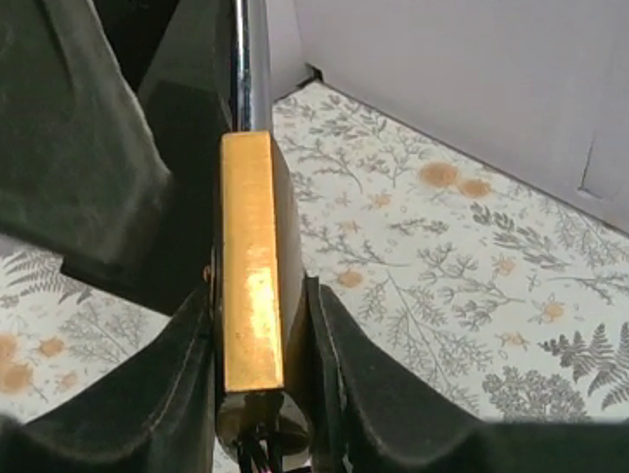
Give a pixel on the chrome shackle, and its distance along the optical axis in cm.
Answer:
[246, 35], 13.8 cm

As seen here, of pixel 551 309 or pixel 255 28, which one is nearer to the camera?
pixel 255 28

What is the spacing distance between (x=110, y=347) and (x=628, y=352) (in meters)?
0.407

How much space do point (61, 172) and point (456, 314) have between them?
20.04 inches

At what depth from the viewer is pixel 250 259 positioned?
10.6 centimetres

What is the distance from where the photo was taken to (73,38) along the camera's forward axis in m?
0.076

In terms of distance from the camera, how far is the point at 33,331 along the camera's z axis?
592 millimetres

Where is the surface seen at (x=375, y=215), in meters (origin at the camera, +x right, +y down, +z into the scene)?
(0.057, -0.020, 0.653)

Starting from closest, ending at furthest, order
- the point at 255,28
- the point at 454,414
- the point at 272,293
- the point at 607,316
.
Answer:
the point at 454,414 < the point at 272,293 < the point at 255,28 < the point at 607,316

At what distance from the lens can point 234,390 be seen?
9.8cm

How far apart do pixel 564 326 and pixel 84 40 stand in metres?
0.517

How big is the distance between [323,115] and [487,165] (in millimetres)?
202

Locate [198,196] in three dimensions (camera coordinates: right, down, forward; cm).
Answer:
(-3.0, -1.0, 17.5)

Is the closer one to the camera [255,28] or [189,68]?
[255,28]

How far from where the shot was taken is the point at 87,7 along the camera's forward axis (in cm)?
8.0

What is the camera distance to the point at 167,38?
0.198m

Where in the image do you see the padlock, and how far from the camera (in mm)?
(250, 260), 106 mm

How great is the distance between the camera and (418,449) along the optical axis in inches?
2.60

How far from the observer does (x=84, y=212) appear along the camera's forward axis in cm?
7.1
